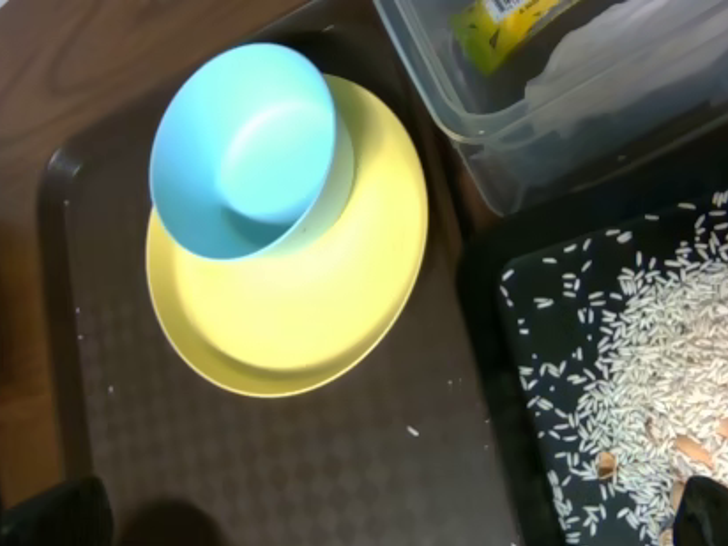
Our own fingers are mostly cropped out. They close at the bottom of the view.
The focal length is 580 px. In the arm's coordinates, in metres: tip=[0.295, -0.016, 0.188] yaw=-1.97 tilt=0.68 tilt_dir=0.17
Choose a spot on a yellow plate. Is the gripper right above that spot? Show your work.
Yellow plate: pixel (274, 320)
Going straight down, the gripper lands at: (549, 438)
Error right in the image ≈ -0.152 m
Error up in the image ≈ 0.062 m
Image right, in the arm's axes = (cos(yaw), sin(yaw)) = (cos(-1.97), sin(-1.97)) = (-0.389, -0.921)
Image up, in the arm's axes = (-sin(yaw), cos(yaw)) = (0.921, -0.389)
Move = error right × image right + error up × image up = -0.152 × (-0.389, -0.921) + 0.062 × (0.921, -0.389) = (0.116, 0.116) m
Goal = tip + move = (0.295, -0.016) + (0.116, 0.116) = (0.411, 0.100) m
Distance to move = √(0.116² + 0.116²) = 0.164 m
Lined up (within 0.02 m)? 0.164 ≥ 0.02, so no
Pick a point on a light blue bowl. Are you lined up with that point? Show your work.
Light blue bowl: pixel (251, 152)
Going straight down, the gripper lands at: (549, 438)
Error right in the image ≈ -0.169 m
Error up in the image ≈ 0.165 m
Image right, in the arm's axes = (cos(yaw), sin(yaw)) = (cos(-1.97), sin(-1.97)) = (-0.389, -0.921)
Image up, in the arm's axes = (-sin(yaw), cos(yaw)) = (0.921, -0.389)
Move = error right × image right + error up × image up = -0.169 × (-0.389, -0.921) + 0.165 × (0.921, -0.389) = (0.218, 0.091) m
Goal = tip + move = (0.295, -0.016) + (0.218, 0.091) = (0.513, 0.075) m
Distance to move = √(0.218² + 0.091²) = 0.236 m
Lined up (within 0.02 m)? 0.236 ≥ 0.02, so no
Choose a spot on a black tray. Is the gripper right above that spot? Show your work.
Black tray: pixel (686, 175)
Going straight down, the gripper lands at: (549, 438)
Error right in the image ≈ 0.064 m
Error up in the image ≈ 0.117 m
Image right, in the arm's axes = (cos(yaw), sin(yaw)) = (cos(-1.97), sin(-1.97)) = (-0.389, -0.921)
Image up, in the arm's axes = (-sin(yaw), cos(yaw)) = (0.921, -0.389)
Move = error right × image right + error up × image up = 0.064 × (-0.389, -0.921) + 0.117 × (0.921, -0.389) = (0.083, -0.104) m
Goal = tip + move = (0.295, -0.016) + (0.083, -0.104) = (0.378, -0.120) m
Distance to move = √(0.083² + (-0.104)²) = 0.133 m
Lined up (within 0.02 m)? 0.133 ≥ 0.02, so no
